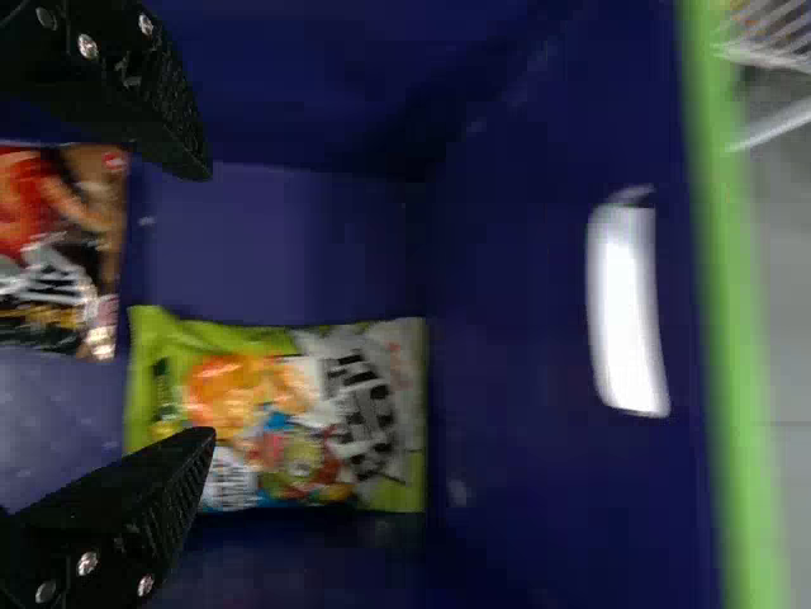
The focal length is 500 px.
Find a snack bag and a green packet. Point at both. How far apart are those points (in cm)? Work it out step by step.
Snack bag: at (63, 209), depth: about 35.2 cm
Green packet: at (313, 409), depth: about 38.2 cm
Difference across the image: about 22.7 cm
Depth difference = 38.2 - 35.2 = 3.0 cm
Total distance = sqrt(difference across the image^2 + depth difference^2) = sqrt(22.7^2 + 3.0^2) = 22.9 cm
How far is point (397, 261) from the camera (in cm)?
44.0
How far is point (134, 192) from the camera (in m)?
0.405
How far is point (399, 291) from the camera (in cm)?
43.9
